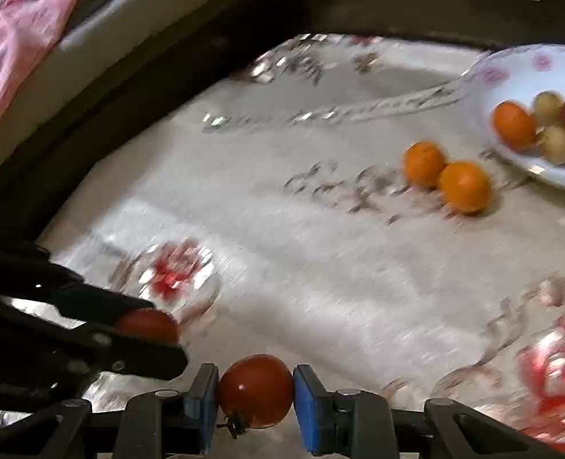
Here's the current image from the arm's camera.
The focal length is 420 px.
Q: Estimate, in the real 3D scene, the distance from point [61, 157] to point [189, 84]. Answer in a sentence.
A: Measured point to point, point [61, 157] and point [189, 84] are 6.6 inches apart.
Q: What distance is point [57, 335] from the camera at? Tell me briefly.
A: The scene depth at point [57, 335] is 4.3 inches.
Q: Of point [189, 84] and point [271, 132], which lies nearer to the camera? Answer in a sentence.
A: Weighing point [189, 84] against point [271, 132] for camera distance, the nearer is point [271, 132].
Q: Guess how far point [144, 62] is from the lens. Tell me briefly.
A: The depth of point [144, 62] is 15.9 inches.
